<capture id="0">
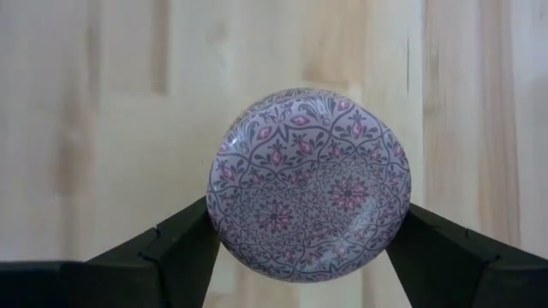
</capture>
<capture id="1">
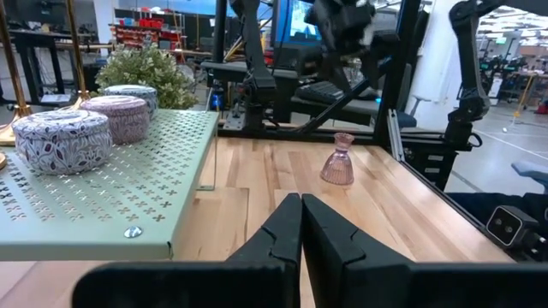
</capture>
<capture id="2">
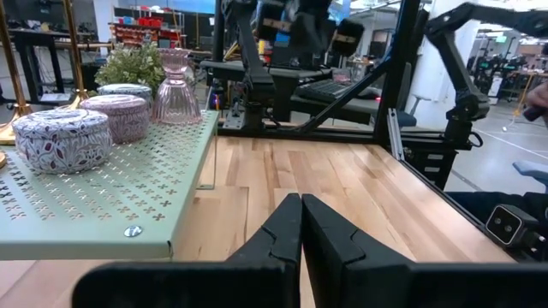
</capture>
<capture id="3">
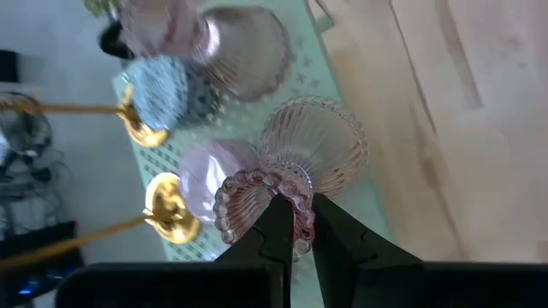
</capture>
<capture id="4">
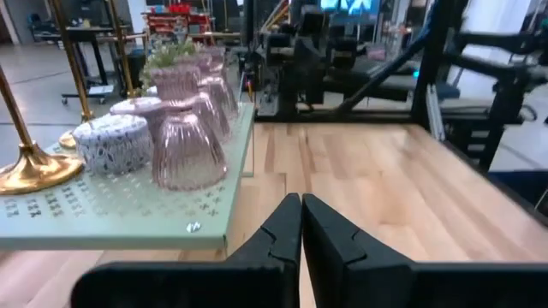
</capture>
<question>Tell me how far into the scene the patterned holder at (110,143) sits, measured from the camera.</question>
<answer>230mm</answer>
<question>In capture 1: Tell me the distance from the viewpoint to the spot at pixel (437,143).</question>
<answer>800mm</answer>
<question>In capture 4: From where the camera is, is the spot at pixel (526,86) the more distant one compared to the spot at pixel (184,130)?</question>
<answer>Yes</answer>
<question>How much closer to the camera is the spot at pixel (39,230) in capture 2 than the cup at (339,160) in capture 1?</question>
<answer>351mm</answer>
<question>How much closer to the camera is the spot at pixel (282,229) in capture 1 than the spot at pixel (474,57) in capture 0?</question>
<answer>135mm</answer>
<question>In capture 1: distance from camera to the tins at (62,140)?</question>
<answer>205mm</answer>
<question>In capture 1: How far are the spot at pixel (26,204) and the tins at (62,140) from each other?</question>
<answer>53mm</answer>
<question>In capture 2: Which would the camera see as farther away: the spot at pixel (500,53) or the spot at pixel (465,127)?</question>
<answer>The spot at pixel (500,53)</answer>
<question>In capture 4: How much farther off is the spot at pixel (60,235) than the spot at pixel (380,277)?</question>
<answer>127mm</answer>
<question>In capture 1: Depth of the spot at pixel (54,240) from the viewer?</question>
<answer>147mm</answer>
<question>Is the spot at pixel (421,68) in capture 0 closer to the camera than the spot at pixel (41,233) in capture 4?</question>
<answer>No</answer>
